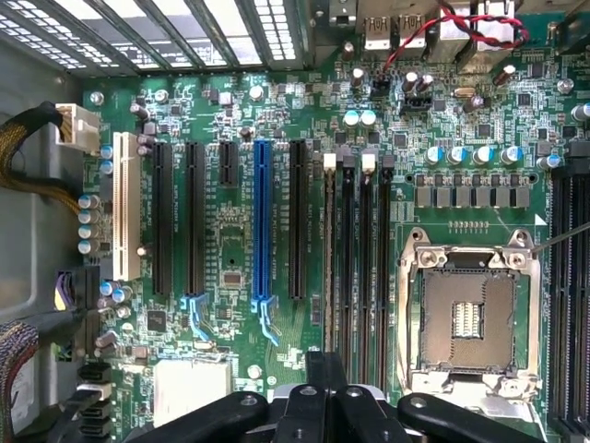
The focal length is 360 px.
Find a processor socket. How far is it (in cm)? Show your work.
Position in the image: (467, 318)
Edges: (397, 311), (539, 314)
Size in the image = sqrt((539 - 397)^2 + (314 - 311)^2) = 142 px
Real size: about 7.8 cm
Distance = focal length * real size / size in the image = 360 * 7.8 / 142 = 19.8 cm
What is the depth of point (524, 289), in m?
0.200
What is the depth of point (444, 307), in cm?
20.4
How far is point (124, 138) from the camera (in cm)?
20.8
